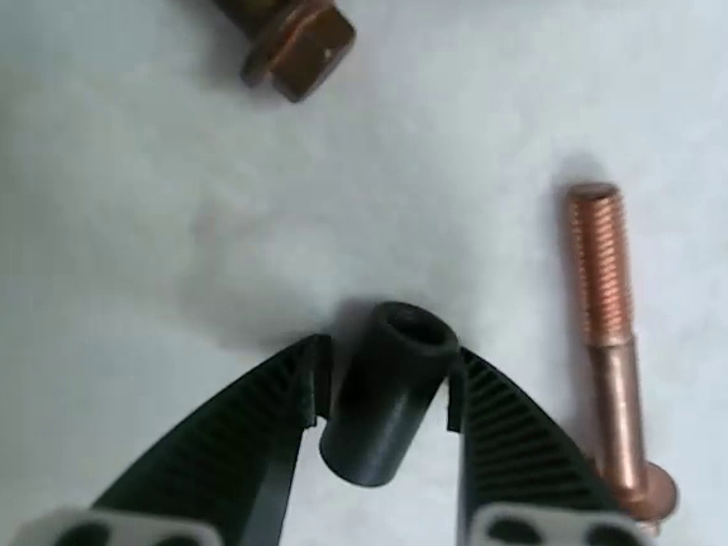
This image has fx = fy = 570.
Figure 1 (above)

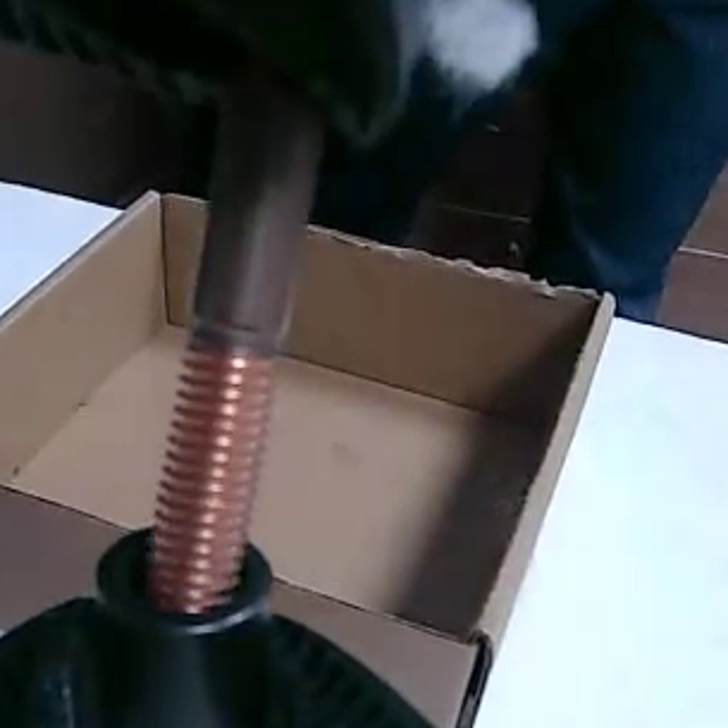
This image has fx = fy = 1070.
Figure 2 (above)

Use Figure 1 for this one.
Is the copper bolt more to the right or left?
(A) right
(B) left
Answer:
(A)
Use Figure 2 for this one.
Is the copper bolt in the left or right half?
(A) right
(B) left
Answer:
(B)
